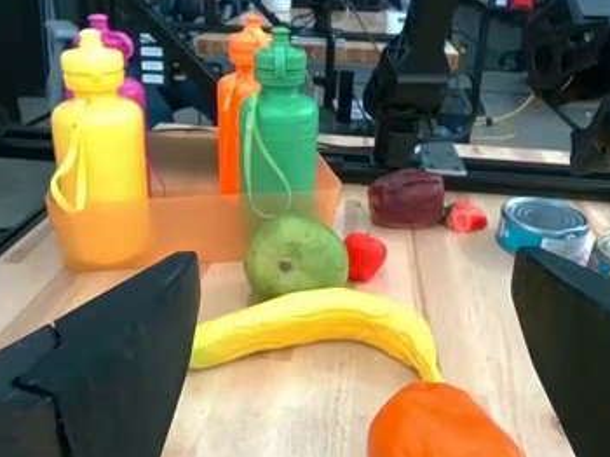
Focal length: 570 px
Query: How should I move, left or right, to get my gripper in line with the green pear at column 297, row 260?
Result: left
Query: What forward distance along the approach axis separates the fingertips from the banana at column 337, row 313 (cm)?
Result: 24.5
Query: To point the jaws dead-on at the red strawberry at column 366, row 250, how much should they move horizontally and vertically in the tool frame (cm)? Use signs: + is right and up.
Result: [3.2, -17.0]
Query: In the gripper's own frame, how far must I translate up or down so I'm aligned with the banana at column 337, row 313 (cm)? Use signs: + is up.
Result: -16.9
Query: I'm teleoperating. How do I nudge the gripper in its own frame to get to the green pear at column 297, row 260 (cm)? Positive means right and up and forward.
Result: [-2.6, -14.6, 27.7]
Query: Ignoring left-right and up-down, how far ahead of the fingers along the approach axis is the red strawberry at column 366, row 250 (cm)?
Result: 34.1
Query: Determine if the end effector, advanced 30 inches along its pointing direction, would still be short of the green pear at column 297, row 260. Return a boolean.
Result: False
